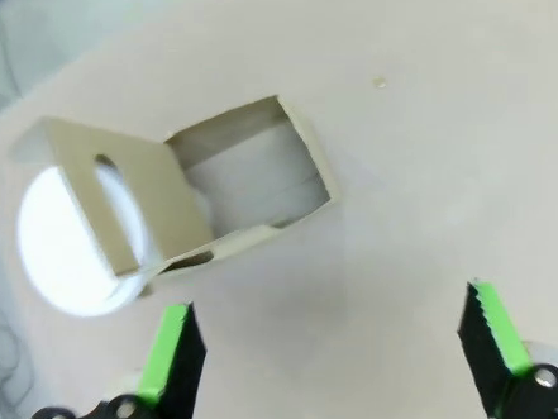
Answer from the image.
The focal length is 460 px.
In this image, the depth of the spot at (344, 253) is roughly 39.2cm.
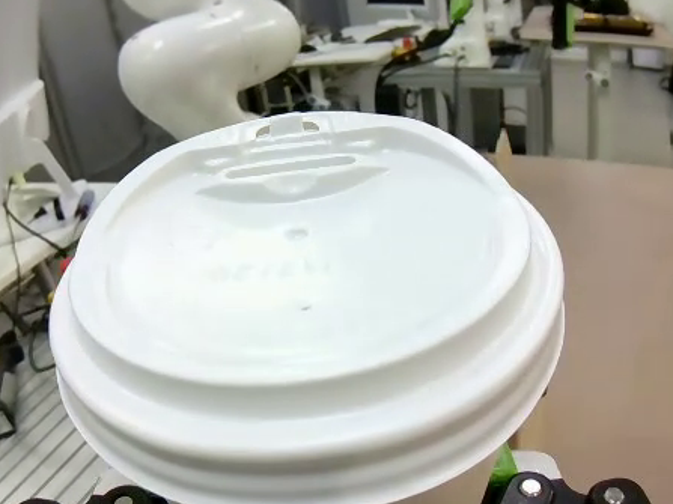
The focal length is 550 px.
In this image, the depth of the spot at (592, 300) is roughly 43.8cm.
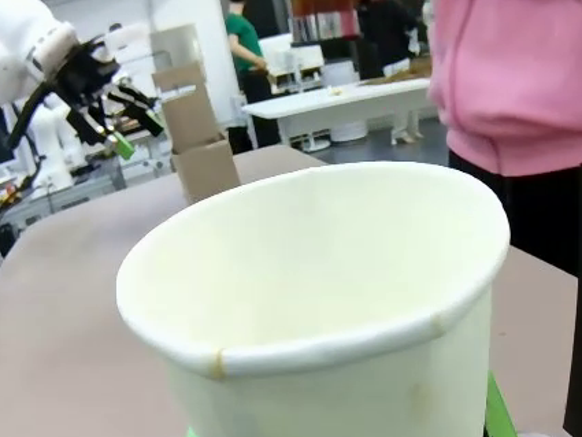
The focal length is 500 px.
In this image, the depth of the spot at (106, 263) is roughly 62.5cm.
